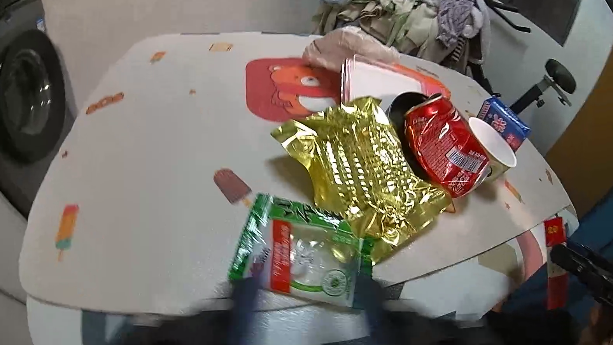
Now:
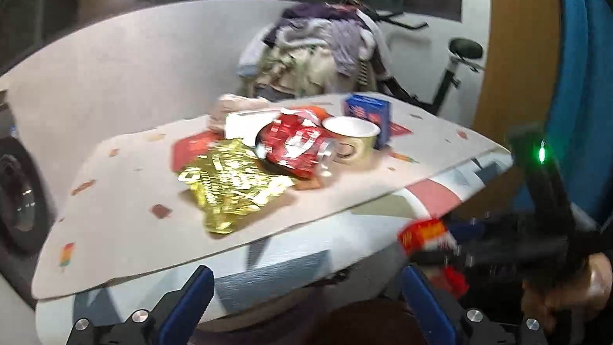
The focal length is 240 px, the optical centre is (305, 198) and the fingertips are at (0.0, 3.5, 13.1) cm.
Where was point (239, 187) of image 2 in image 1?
[389, 195]
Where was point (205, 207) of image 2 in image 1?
[335, 212]
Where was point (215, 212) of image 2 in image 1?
[352, 226]
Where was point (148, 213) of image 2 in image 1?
[213, 183]
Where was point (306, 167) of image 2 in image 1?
[456, 185]
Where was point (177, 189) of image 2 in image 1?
[267, 152]
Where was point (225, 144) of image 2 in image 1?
[359, 107]
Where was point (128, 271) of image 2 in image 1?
[180, 302]
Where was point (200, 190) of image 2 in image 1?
[319, 174]
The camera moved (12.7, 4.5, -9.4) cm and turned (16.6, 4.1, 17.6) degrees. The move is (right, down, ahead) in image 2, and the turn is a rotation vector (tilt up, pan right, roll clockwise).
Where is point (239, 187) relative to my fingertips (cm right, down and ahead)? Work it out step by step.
Match in image 1: (389, 195)
Lens distortion: small
Corrected for the turn = (389, 195) rotated by (-16.6, -4.1, -17.6) degrees = (378, 241)
Shift in x = 378 - 239 = 139 px
Pixels from centre = 378 - 305 = 73 px
Depth = (focal length · move right - pixels from centre · move ahead) / shift = (240 · 12.7 - 73 · (-9.4)) / 139 = (3048 - (-686.2)) / 139 = 3734.2 / 139 = 26.9 cm
Right of the camera ≈ -7.6 cm
Down from the camera ≈ -1.2 cm
From the fingertips = (right, down, depth) - fingertips = (-7.6, -1.2, 26.9) - (0.0, 3.5, 13.1) = (-7.6, -4.7, 13.8) cm
Would closing now pinch that exact spot? no
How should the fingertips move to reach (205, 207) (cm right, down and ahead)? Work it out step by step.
Match in image 1: (335, 212)
Lens distortion: small
Corrected for the turn = (335, 212) rotated by (-16.6, -4.1, -17.6) degrees = (333, 276)
Shift in x = 333 - 205 = 128 px
Pixels from centre = 333 - 305 = 28 px
Depth = (focal length · move right - pixels from centre · move ahead) / shift = (240 · 12.7 - 28 · (-9.4)) / 128 = (3048 - (-263.2)) / 128 = 3311.2 / 128 = 25.9 cm
Right of the camera ≈ -11.5 cm
Down from the camera ≈ 1.1 cm
From the fingertips = (right, down, depth) - fingertips = (-11.5, 1.1, 25.9) - (0.0, 3.5, 13.1) = (-11.5, -2.4, 12.8) cm
Would closing now pinch that exact spot? no
